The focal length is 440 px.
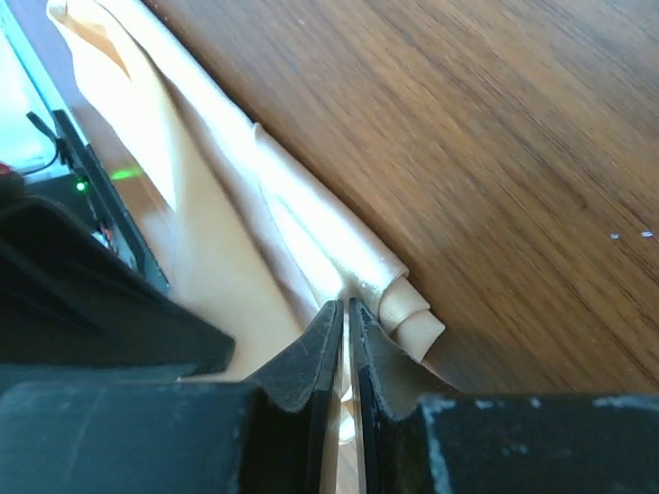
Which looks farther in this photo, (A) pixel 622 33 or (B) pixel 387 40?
(B) pixel 387 40

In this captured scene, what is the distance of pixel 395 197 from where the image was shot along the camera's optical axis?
4.83 inches

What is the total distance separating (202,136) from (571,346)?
15.7 centimetres

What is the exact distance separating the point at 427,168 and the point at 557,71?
0.126 feet

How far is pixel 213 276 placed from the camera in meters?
0.193

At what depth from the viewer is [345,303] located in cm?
14.5

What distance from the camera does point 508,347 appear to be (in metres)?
0.110

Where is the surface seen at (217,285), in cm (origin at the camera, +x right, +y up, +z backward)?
(-4.7, -1.6, -19.0)

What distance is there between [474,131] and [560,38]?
2.5 centimetres

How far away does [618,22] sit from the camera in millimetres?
68

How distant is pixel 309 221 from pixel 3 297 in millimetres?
90

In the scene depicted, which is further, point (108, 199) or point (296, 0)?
point (108, 199)

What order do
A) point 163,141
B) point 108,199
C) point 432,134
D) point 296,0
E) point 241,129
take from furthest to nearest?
point 108,199
point 163,141
point 241,129
point 296,0
point 432,134

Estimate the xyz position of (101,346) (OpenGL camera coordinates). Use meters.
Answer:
(-0.065, -0.029, -0.127)

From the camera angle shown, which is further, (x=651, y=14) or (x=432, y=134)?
(x=432, y=134)

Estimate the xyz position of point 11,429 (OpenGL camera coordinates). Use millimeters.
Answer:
(-24, -14, -33)

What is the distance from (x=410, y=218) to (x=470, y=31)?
4.9 centimetres

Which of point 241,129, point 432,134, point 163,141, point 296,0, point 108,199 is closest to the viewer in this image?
point 432,134

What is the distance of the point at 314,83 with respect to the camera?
132 mm

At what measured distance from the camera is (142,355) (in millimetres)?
132

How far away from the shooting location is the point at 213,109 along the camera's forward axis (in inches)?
6.69

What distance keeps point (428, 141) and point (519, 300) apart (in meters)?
0.044

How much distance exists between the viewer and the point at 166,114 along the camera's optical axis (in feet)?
0.650
